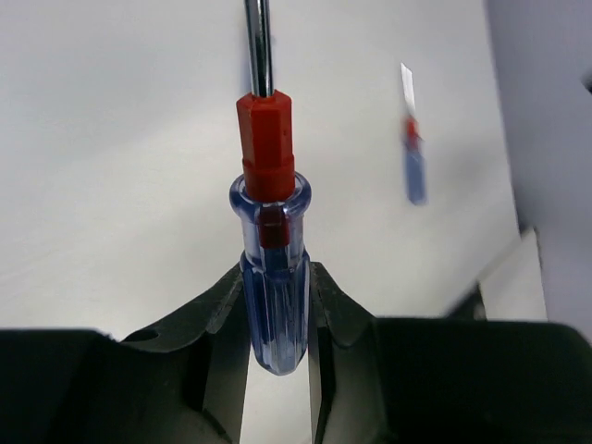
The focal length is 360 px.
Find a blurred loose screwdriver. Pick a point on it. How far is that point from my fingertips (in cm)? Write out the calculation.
Where the fingertips would meet: pixel (279, 268), depth: about 14.9 cm
Blurred loose screwdriver: pixel (413, 171), depth: about 43.7 cm
Ahead = object depth - fingertip depth = 43.7 - 14.9 = 28.8 cm
Right of the fingertips: about 15.2 cm
Down from the fingertips: about -8.5 cm
Total distance = sqrt(ahead^2 + right^2 + down^2) = sqrt(28.8^2 + 15.2^2 + (-8.5)^2) = 33.7 cm
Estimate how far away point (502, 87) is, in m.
0.568
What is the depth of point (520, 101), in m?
0.560
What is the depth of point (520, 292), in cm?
62.7
